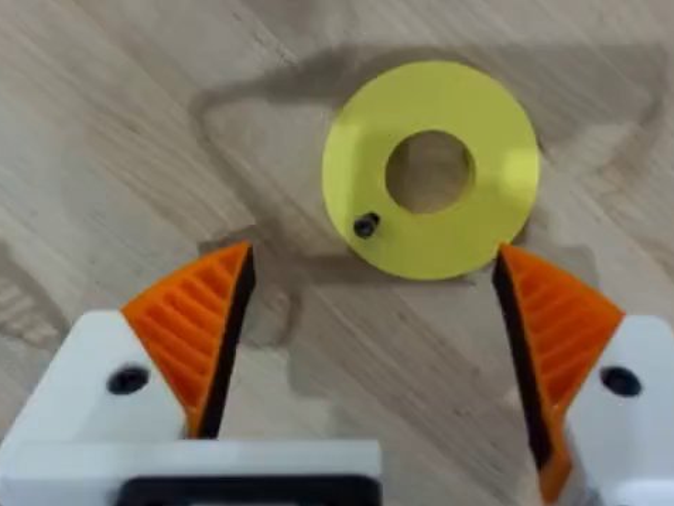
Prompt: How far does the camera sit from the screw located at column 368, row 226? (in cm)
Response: 21.3

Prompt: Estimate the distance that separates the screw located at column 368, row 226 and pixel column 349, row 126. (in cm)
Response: 4.1

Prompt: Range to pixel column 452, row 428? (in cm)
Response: 25.8

